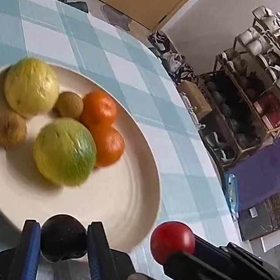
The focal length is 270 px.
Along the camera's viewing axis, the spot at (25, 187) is 8in out.
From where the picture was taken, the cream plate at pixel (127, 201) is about 11in away.
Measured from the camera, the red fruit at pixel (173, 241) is 7in away.
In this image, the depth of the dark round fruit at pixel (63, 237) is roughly 5in.
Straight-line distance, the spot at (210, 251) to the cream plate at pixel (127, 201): 5in.
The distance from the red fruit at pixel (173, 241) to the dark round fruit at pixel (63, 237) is 3in.
